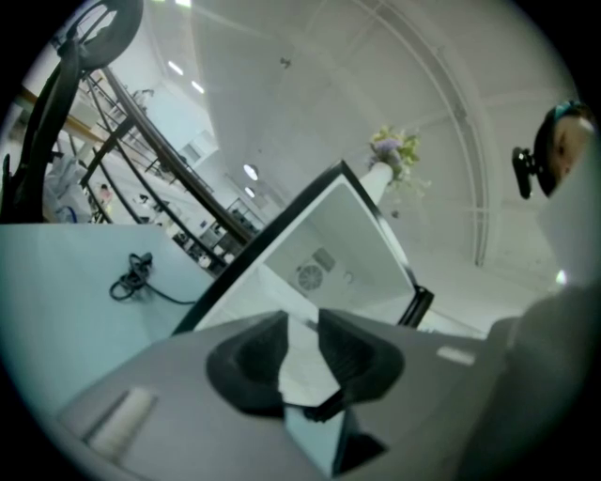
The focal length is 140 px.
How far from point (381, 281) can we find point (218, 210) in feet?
2.449

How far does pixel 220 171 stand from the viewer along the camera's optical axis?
13.679 feet

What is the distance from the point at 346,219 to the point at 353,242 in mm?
78

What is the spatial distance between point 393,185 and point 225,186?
5378 millimetres

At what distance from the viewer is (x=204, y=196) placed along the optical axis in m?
0.596

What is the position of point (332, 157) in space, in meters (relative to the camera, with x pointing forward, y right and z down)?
(2.542, 0.618, -1.643)

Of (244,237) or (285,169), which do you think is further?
(285,169)

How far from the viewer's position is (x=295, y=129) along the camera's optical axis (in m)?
2.422

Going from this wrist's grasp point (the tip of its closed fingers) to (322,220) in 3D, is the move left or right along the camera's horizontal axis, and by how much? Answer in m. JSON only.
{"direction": "right", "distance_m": 0.045}

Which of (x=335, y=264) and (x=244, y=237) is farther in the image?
(x=244, y=237)

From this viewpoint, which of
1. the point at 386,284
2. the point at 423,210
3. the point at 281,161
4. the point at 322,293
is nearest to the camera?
the point at 386,284

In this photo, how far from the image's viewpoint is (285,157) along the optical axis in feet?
10.319

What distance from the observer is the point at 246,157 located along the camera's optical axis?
3.729 m

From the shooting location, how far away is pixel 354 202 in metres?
0.233

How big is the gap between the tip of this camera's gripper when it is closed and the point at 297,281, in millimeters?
302

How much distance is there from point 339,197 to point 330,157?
2862 millimetres

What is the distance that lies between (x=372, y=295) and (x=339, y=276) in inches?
4.77

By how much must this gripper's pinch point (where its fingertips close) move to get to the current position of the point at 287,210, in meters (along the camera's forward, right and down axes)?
(0.078, -0.027, -0.093)

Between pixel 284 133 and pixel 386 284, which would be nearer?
pixel 386 284

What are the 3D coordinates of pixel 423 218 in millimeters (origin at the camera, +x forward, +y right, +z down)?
(2227, 2371, -418)

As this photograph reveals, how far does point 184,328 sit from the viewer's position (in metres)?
0.148

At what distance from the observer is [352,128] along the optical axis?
75.27 inches

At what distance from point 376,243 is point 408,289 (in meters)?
0.179

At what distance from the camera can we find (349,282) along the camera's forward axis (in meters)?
0.471

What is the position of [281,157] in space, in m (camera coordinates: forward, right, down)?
(3.223, -0.512, -2.068)

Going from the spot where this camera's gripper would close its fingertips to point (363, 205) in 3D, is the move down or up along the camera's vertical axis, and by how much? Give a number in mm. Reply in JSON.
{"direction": "up", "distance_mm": 113}

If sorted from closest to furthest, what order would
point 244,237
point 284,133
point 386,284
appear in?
point 386,284 → point 244,237 → point 284,133
